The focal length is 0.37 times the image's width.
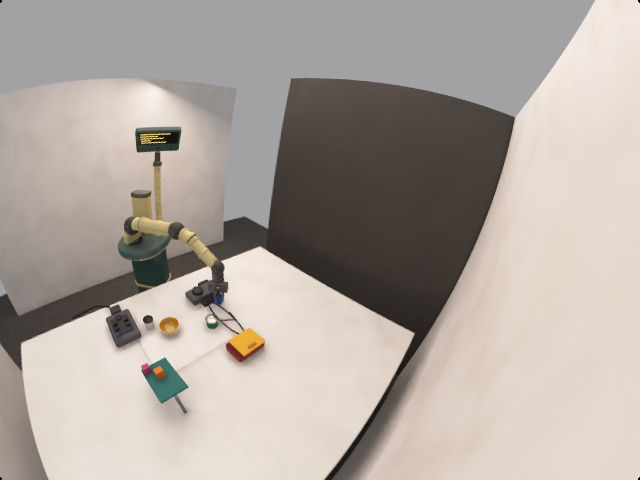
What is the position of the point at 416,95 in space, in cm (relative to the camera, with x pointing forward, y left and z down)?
(123.9, -60.9, -91.2)

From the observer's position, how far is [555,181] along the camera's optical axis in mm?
323

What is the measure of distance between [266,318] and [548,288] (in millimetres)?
1284

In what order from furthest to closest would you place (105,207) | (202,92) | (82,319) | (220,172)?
1. (220,172)
2. (202,92)
3. (105,207)
4. (82,319)

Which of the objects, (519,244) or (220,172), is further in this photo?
(220,172)

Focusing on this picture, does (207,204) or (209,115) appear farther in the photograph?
(207,204)

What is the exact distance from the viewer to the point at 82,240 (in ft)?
5.39

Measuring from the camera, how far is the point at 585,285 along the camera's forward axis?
0.15 meters

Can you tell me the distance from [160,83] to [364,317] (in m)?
2.89

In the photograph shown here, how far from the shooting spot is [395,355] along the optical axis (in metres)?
1.19

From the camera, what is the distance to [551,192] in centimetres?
33.7

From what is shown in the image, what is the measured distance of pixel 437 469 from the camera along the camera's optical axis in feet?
0.79

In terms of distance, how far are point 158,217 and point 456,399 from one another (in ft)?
5.53

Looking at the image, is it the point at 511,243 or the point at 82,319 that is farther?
the point at 82,319

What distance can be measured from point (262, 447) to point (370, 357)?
2.374ft

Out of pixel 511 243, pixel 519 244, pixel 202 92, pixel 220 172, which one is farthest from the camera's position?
pixel 220 172

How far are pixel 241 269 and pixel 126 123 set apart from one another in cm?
194.5

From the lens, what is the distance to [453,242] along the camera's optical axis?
136.8cm

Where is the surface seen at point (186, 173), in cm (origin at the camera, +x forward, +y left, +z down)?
(252.0, 161.6, -80.5)

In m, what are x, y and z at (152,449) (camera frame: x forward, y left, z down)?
(0.478, 0.614, 0.768)

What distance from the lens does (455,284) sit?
1.42 m

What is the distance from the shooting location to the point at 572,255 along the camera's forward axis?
0.679ft

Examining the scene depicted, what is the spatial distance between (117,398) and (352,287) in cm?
175.5
